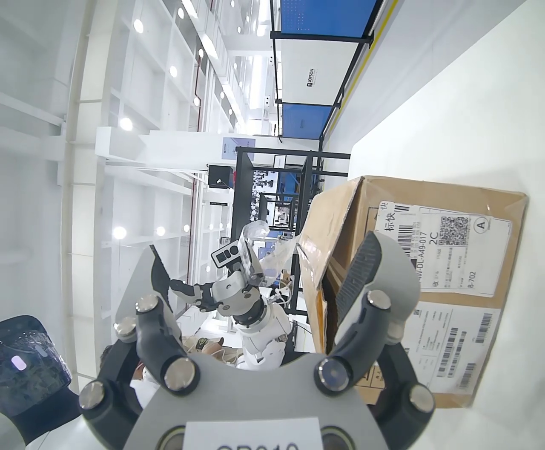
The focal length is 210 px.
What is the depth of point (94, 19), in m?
3.049
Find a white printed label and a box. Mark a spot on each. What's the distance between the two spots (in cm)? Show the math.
White printed label: at (457, 252), depth ≈ 18.9 cm
Box: at (458, 235), depth ≈ 18.8 cm
Difference across the image ≈ 1.7 cm
Depth difference = 18.9 - 18.8 = 0.1 cm
Distance = √(difference across the image² + depth difference²) = √(1.7² + 0.1²) = 1.7 cm
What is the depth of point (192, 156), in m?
3.787
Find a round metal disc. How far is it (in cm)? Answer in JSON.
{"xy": [91, 396], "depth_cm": 5.5}
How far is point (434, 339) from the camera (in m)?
0.195
